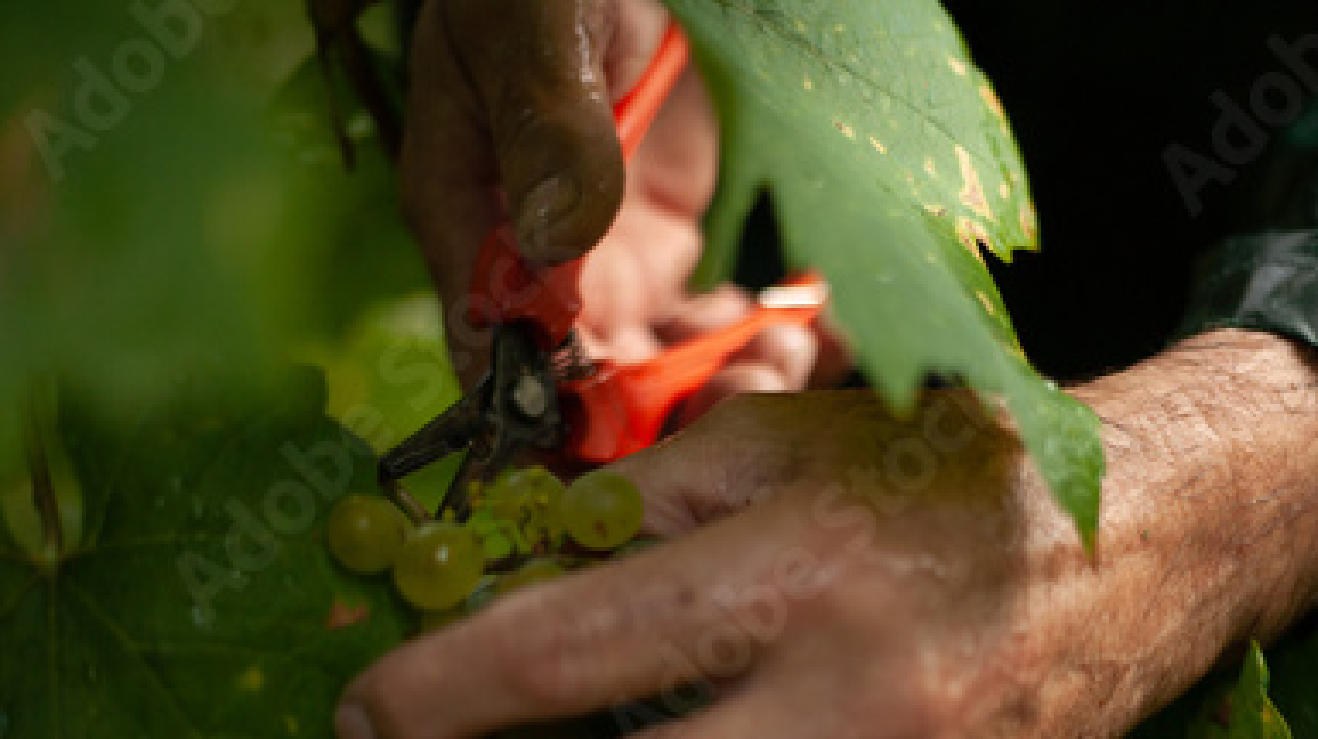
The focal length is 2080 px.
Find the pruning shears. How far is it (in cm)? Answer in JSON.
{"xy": [559, 360], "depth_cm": 47.4}
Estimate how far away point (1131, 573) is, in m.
0.412
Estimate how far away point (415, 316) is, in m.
0.576
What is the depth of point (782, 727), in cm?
36.0
